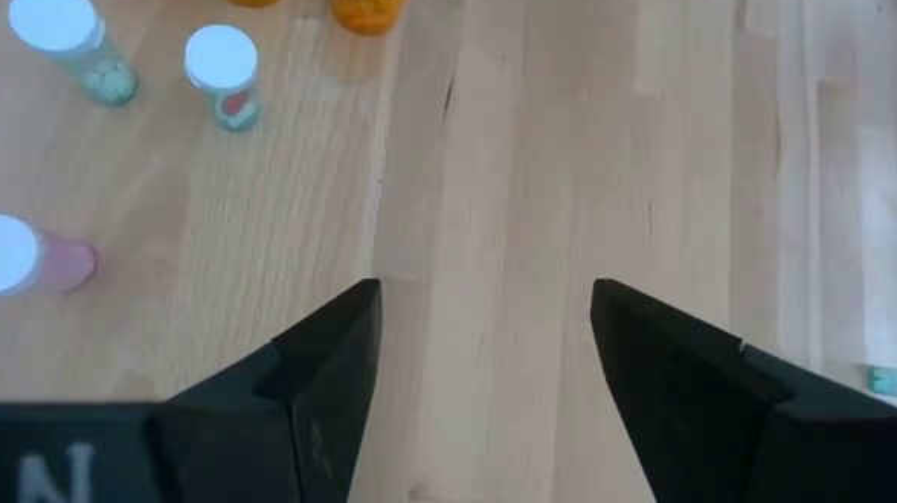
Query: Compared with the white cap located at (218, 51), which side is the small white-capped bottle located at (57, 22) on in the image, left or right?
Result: Left
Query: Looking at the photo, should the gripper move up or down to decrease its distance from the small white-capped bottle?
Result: Up
